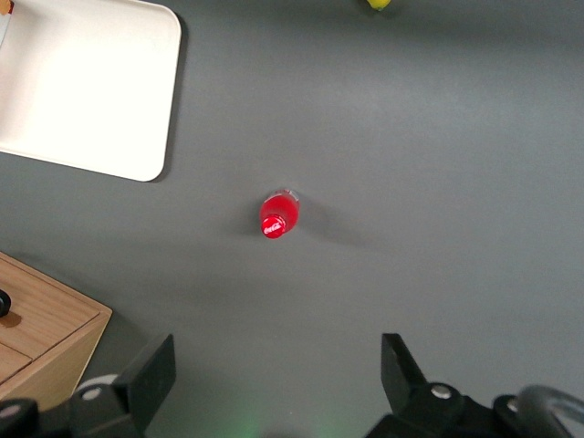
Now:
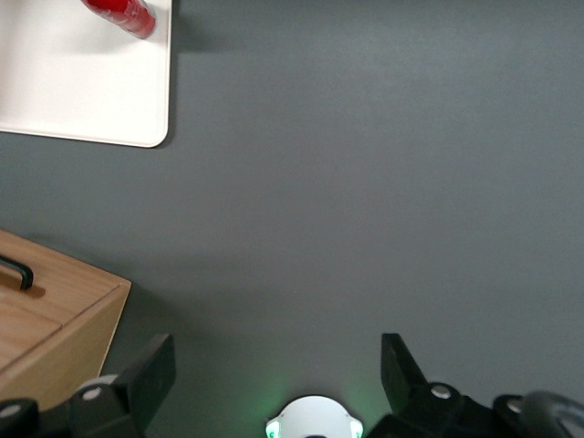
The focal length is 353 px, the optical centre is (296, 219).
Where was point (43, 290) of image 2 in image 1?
[19, 318]
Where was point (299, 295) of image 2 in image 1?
[279, 340]
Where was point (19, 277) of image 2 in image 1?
out of view
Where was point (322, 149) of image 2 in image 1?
[315, 199]
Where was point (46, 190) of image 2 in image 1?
[37, 212]
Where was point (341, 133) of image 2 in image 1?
[336, 186]
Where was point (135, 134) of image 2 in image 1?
[130, 167]
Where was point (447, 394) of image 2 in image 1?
on the gripper
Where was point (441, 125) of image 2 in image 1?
[436, 187]
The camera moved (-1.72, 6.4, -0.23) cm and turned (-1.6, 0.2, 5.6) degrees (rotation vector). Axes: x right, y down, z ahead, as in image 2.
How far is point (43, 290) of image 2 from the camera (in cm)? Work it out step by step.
Match in image 1: (19, 318)
Lens distortion: small
Corrected for the turn = (19, 318) rotated by (1.6, -0.2, -5.6) degrees = (30, 334)
Parallax in y = 334 - 290 = 44 px
Pixels from centre = 334 - 219 = 115 px
Depth = (focal length * move down - pixels from centre * move ahead) / parallax = (353 * 6.4 - 115 * (-0.23)) / 44 = (2259.2 - (-26.45)) / 44 = 2285.65 / 44 = 51.9 cm
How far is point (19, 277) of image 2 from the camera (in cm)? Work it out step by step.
Match in image 1: out of view, so can't triangulate
Depth by eye ≈ 52.1 cm
